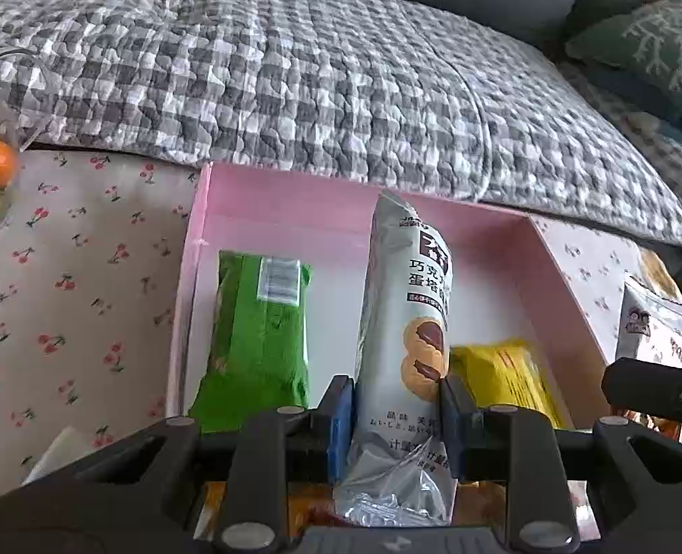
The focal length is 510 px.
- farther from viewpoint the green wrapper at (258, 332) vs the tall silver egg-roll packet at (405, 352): the green wrapper
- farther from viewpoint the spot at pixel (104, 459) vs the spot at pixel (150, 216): the spot at pixel (150, 216)
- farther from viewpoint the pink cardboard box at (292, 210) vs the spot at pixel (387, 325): the pink cardboard box at (292, 210)
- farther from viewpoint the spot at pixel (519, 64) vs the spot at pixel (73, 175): the spot at pixel (519, 64)
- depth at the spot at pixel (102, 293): 0.283 meters
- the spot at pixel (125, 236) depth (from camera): 0.317 meters
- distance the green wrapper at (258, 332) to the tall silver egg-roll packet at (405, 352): 0.108 meters
